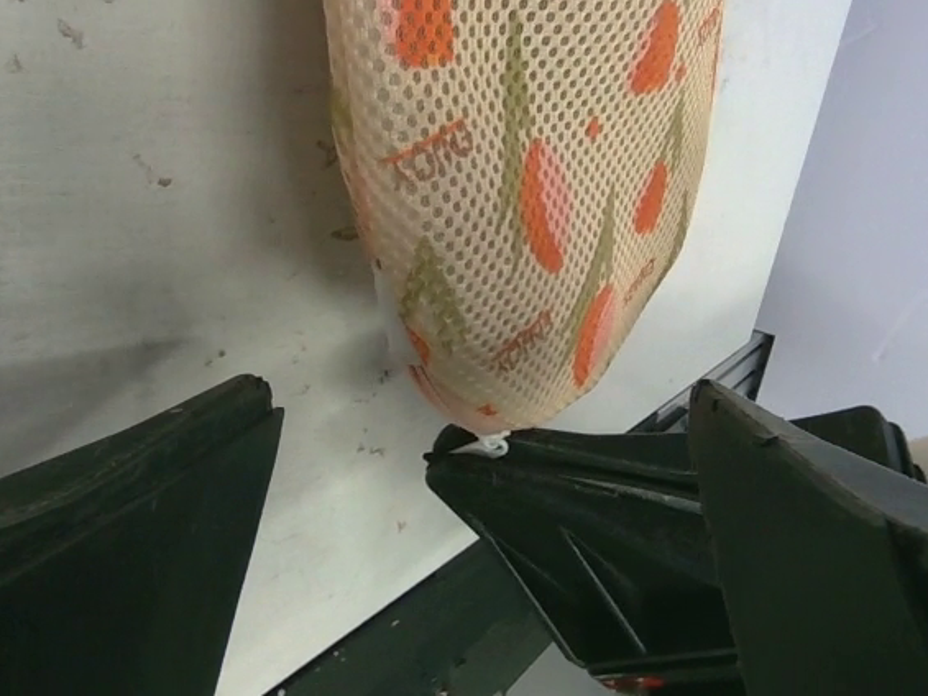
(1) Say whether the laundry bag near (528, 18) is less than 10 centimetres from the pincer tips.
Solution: Yes
